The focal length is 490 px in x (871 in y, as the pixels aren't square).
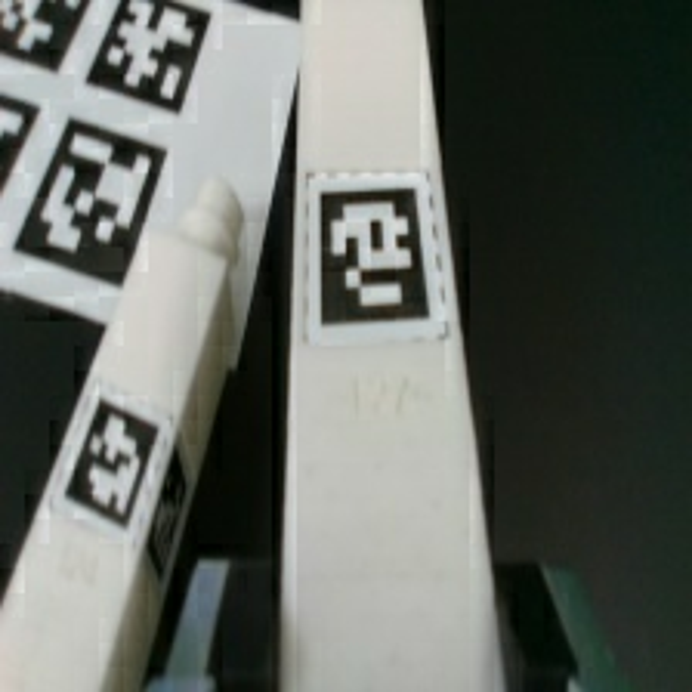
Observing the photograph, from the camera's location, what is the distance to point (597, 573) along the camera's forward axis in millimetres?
182

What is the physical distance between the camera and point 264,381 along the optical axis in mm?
194

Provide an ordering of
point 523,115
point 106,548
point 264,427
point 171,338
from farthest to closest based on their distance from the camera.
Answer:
point 523,115
point 264,427
point 171,338
point 106,548

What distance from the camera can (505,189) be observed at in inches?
9.57

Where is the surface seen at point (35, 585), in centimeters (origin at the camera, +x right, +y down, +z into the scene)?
(-8.5, 3.7, 13.1)

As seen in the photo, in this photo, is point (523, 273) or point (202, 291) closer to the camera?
point (202, 291)

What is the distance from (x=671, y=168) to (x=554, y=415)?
4.91 inches

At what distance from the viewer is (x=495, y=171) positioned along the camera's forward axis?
24.7 centimetres

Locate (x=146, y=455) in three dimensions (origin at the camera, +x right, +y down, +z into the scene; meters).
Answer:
(-0.062, 0.020, 0.148)

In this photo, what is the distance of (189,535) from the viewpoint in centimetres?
17.1

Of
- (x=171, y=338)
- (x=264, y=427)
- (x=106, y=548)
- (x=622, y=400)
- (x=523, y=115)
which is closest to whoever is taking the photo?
(x=106, y=548)

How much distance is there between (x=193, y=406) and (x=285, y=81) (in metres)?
0.13

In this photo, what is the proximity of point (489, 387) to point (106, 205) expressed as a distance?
172 mm

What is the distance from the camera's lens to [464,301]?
0.714ft

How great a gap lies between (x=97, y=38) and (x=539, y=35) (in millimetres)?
243

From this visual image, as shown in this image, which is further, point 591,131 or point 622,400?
point 591,131

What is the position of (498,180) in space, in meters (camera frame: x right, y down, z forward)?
(0.074, -0.045, 0.245)

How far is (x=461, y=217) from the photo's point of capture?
9.22 inches

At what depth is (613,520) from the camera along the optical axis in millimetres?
190

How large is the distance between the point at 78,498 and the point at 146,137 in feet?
0.40

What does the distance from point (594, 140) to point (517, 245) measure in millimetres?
68

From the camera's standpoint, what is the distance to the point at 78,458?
0.476ft

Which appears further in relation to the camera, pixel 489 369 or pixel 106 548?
pixel 489 369
